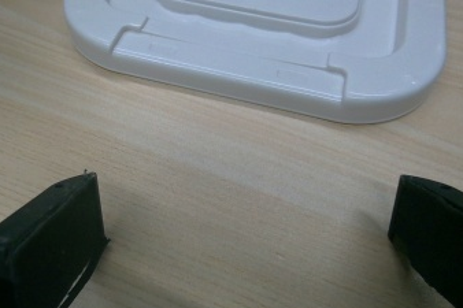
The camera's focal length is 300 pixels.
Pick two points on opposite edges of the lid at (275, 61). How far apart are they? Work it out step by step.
True size ≈ 14.3 cm
Opposite edges: (92, 61), (444, 61)
Size in the image = 444 - 92 = 352 px
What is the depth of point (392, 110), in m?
0.112
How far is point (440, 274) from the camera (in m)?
0.068
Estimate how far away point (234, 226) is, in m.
0.098
